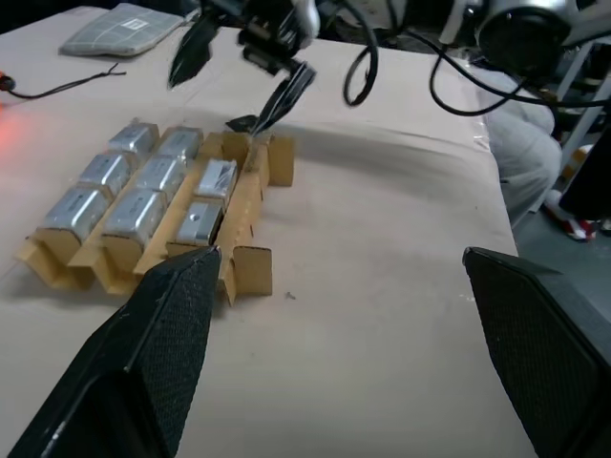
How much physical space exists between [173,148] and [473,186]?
299mm

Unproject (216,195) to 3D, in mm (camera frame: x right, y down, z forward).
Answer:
(-68, -27, 277)

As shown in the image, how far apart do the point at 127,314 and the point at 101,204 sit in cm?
24.4

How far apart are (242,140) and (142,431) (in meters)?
0.312

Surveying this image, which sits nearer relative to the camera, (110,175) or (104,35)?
(110,175)

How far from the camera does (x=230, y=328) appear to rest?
0.249 m

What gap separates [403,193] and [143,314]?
0.336 meters

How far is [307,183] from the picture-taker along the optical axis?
37.2 cm

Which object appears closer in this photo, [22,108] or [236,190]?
[236,190]

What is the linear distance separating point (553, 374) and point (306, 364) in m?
0.183

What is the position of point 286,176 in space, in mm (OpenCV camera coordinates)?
(-21, -53, 363)

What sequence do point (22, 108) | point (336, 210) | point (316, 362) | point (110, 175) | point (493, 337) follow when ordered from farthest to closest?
point (22, 108)
point (336, 210)
point (110, 175)
point (316, 362)
point (493, 337)

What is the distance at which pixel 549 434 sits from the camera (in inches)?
2.66

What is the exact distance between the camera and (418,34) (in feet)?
1.091

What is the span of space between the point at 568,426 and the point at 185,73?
0.323 m

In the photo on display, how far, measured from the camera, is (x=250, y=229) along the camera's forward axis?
295 mm

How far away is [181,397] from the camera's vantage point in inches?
2.89

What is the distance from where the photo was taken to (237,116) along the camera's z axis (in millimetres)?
457

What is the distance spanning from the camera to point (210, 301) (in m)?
0.095

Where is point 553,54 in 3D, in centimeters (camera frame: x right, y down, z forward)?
(19.6, -14.2, 29.7)

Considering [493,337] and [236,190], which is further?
[236,190]

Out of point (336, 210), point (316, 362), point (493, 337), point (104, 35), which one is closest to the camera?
point (493, 337)

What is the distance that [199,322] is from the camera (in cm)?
8.5
